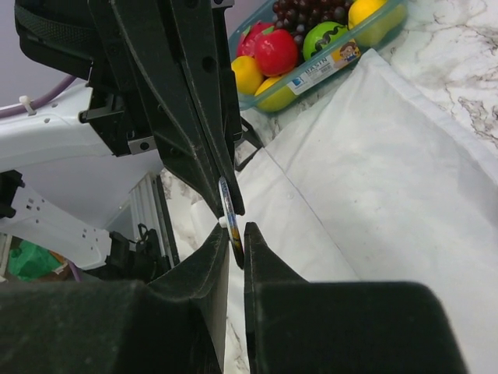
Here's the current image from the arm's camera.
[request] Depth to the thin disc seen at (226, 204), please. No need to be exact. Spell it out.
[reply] fourteen centimetres
